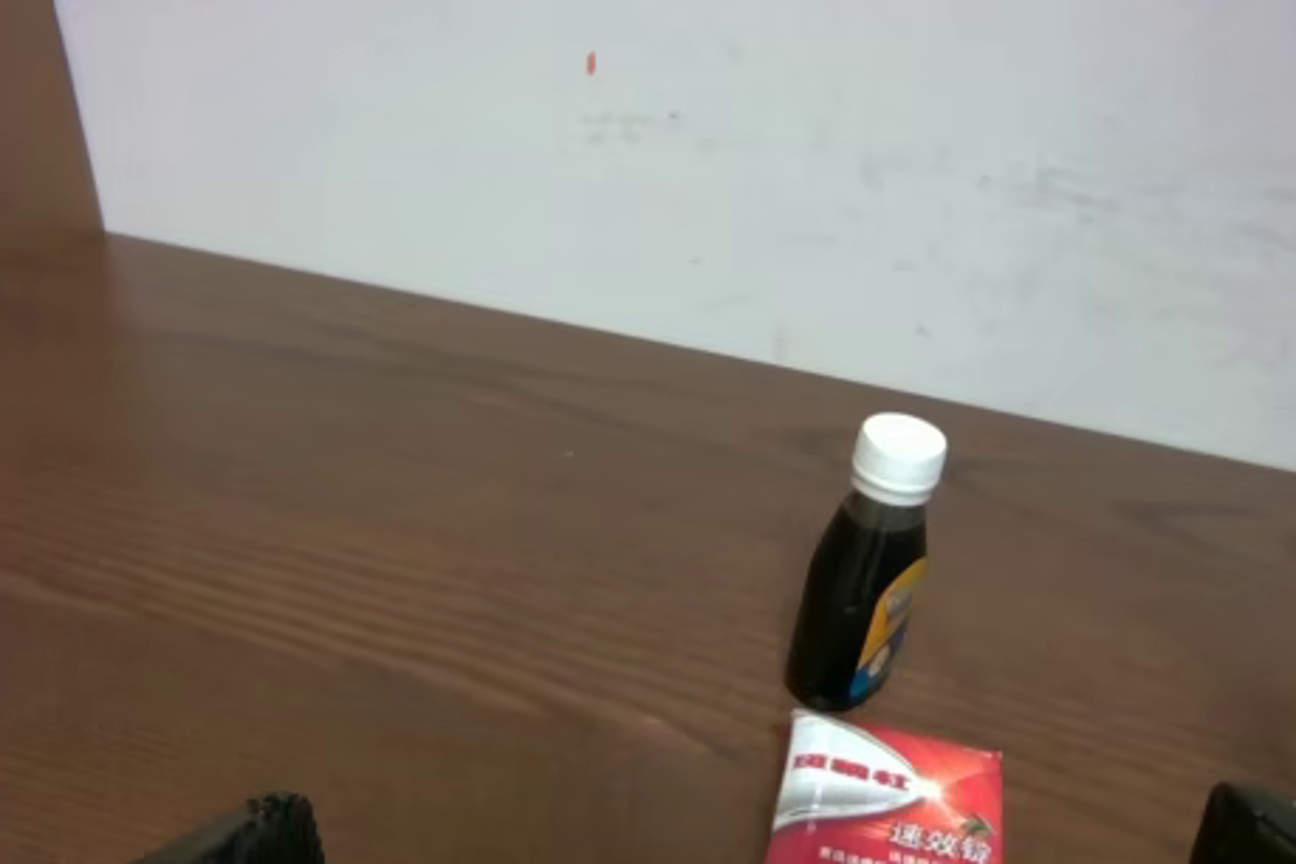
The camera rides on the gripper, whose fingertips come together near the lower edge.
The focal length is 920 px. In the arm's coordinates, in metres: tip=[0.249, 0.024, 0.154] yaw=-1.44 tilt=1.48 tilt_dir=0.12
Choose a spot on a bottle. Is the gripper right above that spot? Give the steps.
Bottle: pixel (865, 568)
Going straight down, the gripper lands: below the picture
Offset right in the picture ≈ 0.061 m
Offset up in the picture ≈ 0.200 m
Picture right, in the arm's axes = (cos(yaw), sin(yaw)) = (cos(-1.44), sin(-1.44)) = (0.130, -0.991)
Picture up, in the arm's axes = (-sin(yaw), cos(yaw)) = (0.991, 0.130)
Move = offset right * picture right + offset up * picture up = 0.061 * (0.130, -0.991) + 0.200 * (0.991, 0.130) = (0.206, -0.034) m
New position = tip + move = (0.249, 0.024) + (0.206, -0.034) = (0.455, -0.010) m
Distance to move = sqrt(0.206^2 + (-0.034)^2) = 0.209 m
Lined up (within 0.02 m)? 0.209 >= 0.02, so no
